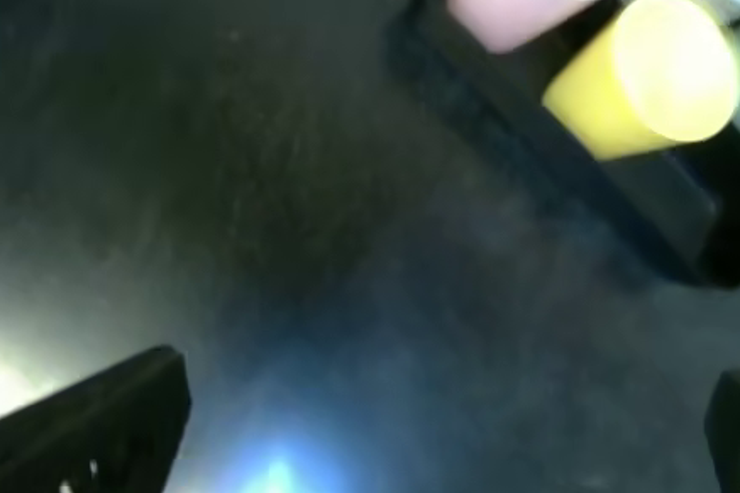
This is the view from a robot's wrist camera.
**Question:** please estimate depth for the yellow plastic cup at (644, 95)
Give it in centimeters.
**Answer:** Somewhere near 27.6 centimeters.

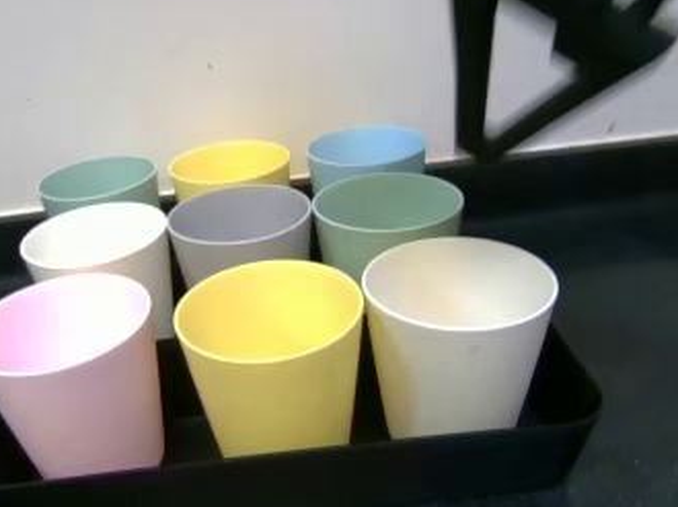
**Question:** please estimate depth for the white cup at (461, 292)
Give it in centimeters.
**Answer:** Somewhere near 29.2 centimeters.

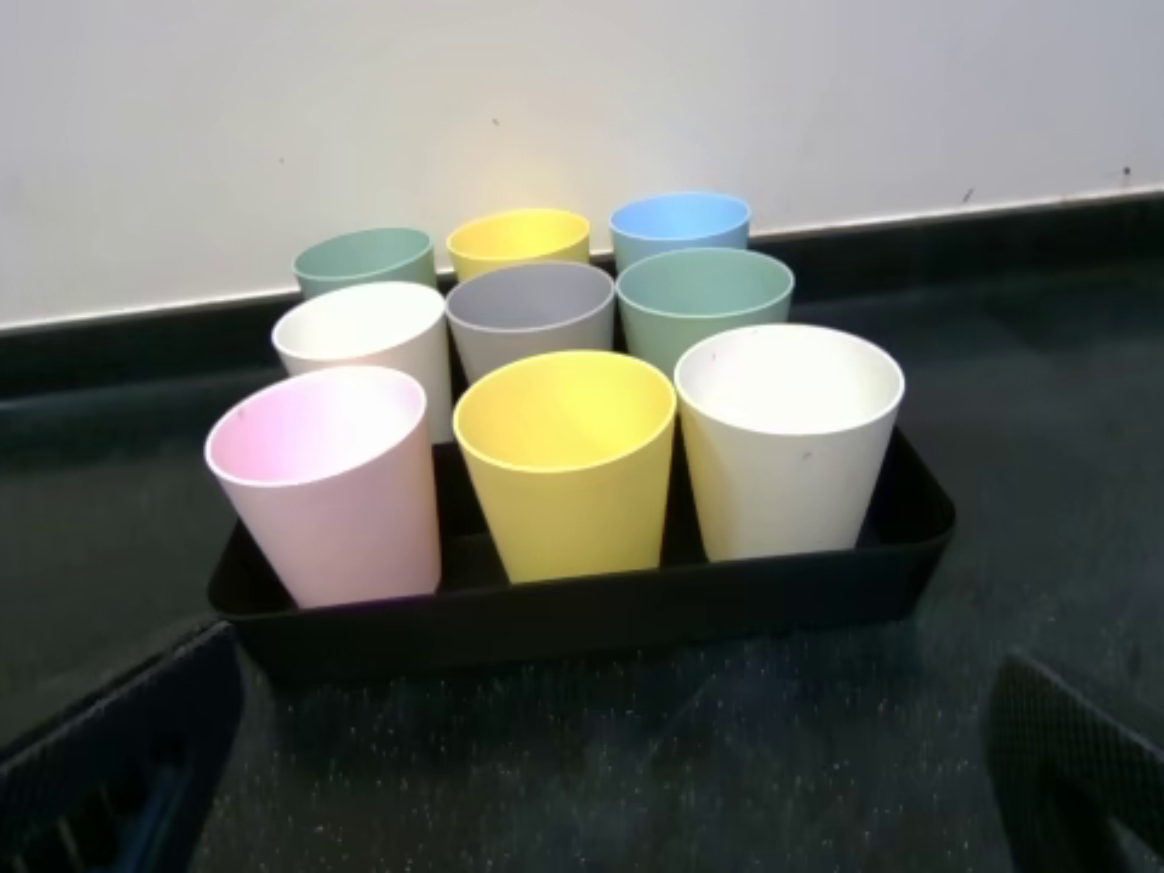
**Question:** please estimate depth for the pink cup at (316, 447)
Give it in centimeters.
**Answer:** Somewhere near 30.3 centimeters.

